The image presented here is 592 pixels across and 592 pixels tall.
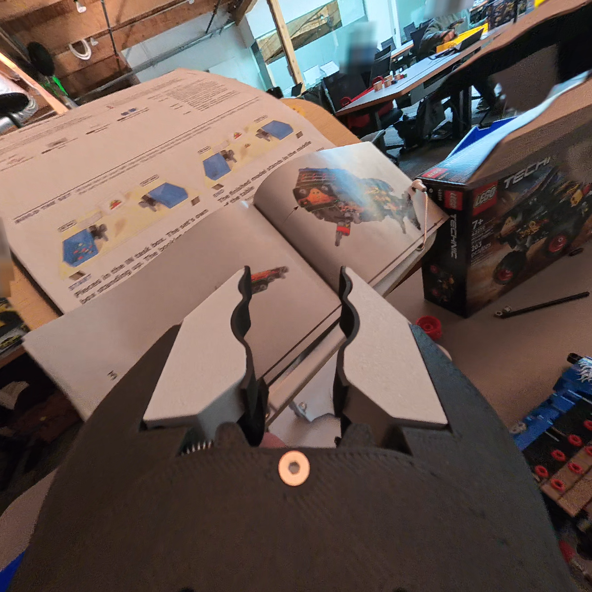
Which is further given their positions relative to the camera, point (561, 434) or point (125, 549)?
point (561, 434)

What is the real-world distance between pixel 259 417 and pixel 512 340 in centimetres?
33.6

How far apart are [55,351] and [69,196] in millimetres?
134

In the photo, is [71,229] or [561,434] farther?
[71,229]

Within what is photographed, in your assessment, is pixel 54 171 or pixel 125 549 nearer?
pixel 125 549

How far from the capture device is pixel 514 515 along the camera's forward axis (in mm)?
46

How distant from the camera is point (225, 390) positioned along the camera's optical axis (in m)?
0.068

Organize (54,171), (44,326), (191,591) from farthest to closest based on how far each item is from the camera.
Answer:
(54,171) → (44,326) → (191,591)

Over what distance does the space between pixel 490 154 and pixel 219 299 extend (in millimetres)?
168

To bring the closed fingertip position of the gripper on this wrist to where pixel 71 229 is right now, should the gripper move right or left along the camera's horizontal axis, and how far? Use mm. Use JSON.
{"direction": "left", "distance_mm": 178}

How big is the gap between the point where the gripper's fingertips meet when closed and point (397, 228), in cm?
12.1

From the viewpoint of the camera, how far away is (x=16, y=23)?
3.540 meters

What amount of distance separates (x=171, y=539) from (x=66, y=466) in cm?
3.1

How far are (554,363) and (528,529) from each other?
328 millimetres

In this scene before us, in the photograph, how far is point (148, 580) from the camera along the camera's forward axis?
0.037 metres

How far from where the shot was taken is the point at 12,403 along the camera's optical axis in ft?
5.574

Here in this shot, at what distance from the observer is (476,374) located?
29.0 cm

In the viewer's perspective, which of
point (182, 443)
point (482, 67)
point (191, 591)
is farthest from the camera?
point (482, 67)

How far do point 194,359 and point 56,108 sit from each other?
20.428ft

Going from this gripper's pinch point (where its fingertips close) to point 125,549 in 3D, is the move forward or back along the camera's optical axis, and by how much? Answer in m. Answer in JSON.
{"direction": "back", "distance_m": 0.112}

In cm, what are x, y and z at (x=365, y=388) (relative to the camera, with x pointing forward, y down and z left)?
(6.9, 2.6, -1.9)

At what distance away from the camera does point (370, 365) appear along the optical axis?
0.248 feet

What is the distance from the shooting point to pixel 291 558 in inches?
1.53

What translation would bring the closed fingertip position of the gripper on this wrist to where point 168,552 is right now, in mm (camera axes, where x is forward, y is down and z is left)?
(-112, 56, 20)

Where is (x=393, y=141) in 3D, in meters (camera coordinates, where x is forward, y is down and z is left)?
(3.332, -2.079, -1.313)

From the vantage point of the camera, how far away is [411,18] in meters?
4.601

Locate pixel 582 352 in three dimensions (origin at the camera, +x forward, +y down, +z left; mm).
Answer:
(265, 60, -306)
